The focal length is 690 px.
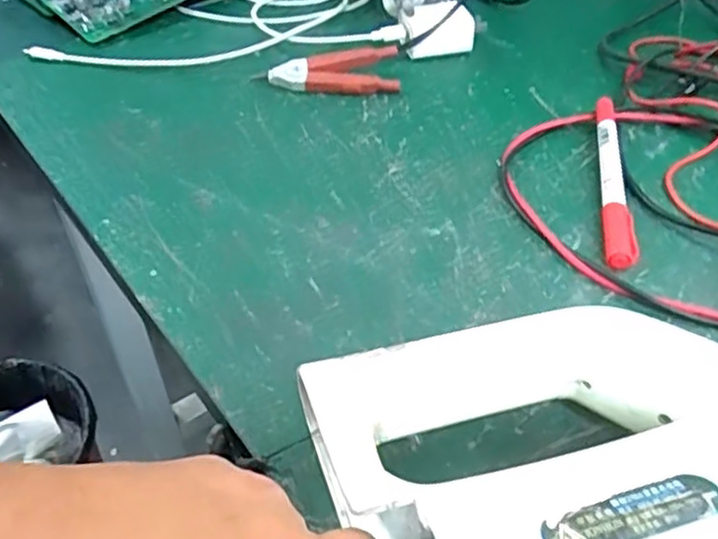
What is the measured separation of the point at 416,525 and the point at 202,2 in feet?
1.662

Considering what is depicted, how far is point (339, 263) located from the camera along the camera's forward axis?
1.126ft

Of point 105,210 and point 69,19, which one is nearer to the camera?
point 105,210

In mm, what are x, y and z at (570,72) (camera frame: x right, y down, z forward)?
(147, -137, 487)

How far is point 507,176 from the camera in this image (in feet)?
1.300

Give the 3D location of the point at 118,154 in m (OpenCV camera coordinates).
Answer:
(-0.149, -0.072, 0.422)

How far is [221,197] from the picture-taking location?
387 mm

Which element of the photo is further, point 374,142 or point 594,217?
point 374,142

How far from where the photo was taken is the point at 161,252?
1.149ft

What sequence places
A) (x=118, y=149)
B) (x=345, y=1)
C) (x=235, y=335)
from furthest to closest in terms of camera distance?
(x=345, y=1) → (x=118, y=149) → (x=235, y=335)

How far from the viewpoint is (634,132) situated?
0.429m

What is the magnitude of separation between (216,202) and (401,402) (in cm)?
19.0

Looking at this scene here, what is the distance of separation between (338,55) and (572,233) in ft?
0.730

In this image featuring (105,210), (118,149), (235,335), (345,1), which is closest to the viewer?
(235,335)

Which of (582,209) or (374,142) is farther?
(374,142)

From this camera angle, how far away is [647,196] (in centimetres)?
38.2

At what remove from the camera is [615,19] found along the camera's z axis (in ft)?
1.759

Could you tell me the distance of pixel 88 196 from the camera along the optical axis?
39.1cm

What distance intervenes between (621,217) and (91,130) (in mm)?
327

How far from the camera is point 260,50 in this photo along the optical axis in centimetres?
49.8

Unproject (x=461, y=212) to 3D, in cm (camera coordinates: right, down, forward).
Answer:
(5.5, -3.1, 37.6)

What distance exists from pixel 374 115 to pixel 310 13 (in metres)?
0.172

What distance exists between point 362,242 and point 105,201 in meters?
0.152
